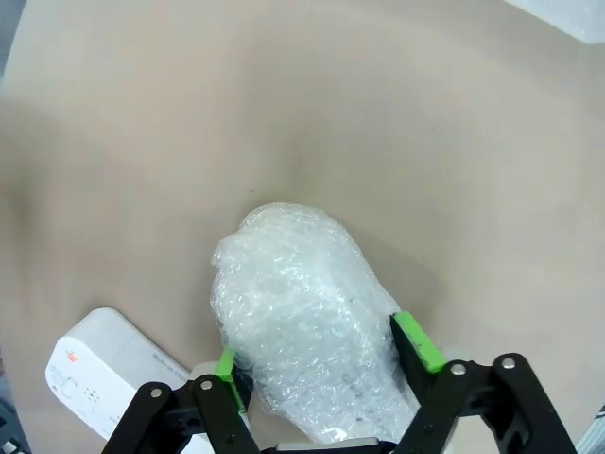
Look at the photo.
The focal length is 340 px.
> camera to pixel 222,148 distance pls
180 mm
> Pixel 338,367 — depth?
119 mm
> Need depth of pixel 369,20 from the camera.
161 mm
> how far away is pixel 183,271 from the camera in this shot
196 mm
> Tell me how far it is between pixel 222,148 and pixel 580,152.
227 mm
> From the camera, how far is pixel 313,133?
176 mm
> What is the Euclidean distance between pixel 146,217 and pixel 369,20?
170 mm
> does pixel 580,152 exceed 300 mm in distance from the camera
No
